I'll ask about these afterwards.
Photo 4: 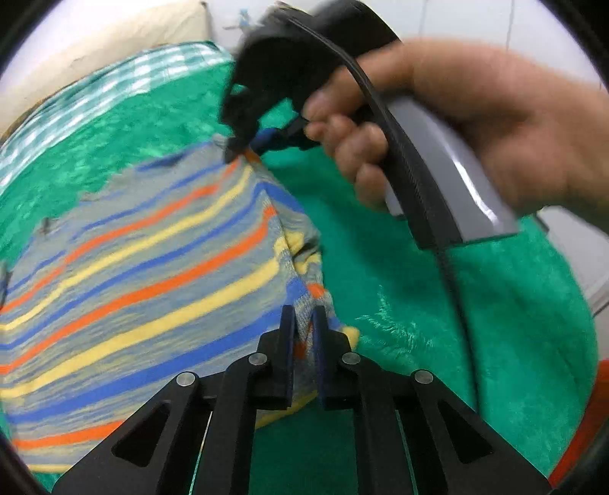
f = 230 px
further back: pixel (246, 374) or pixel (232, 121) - pixel (232, 121)
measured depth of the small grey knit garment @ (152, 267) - 6 inches
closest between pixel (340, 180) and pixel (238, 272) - pixel (238, 272)
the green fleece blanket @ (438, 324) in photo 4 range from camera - 6 inches
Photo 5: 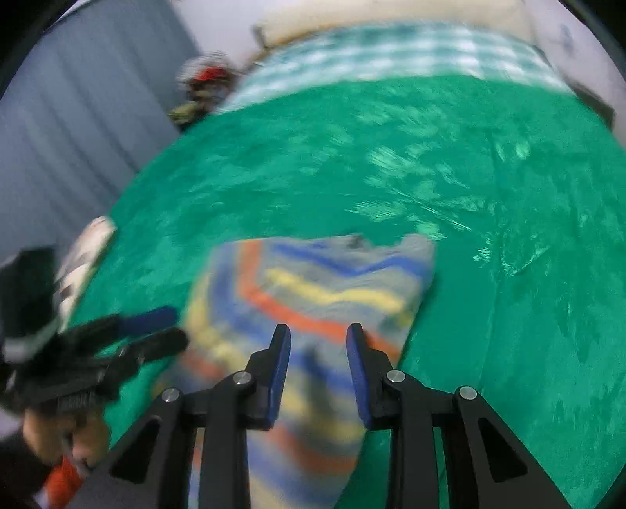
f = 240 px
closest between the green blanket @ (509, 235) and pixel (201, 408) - pixel (201, 408)
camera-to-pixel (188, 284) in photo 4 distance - 6 inches
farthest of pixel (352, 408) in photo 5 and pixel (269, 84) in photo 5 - pixel (269, 84) in photo 5
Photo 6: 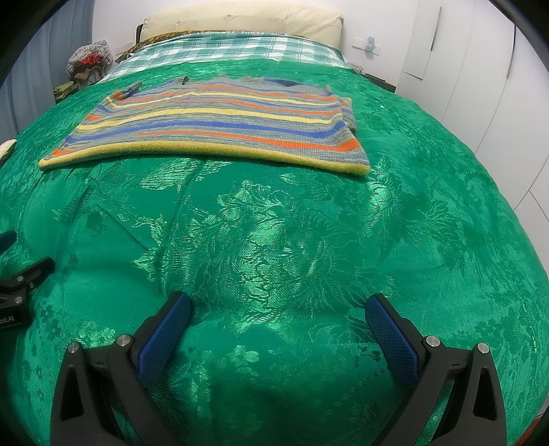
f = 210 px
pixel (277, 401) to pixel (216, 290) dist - 2 inches
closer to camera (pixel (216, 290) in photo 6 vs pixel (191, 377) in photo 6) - pixel (191, 377) in photo 6
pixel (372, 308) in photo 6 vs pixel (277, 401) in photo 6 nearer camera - pixel (277, 401) in photo 6
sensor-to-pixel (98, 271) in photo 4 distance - 6 inches
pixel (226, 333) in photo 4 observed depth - 6 inches
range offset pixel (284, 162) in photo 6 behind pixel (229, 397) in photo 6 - 3 inches
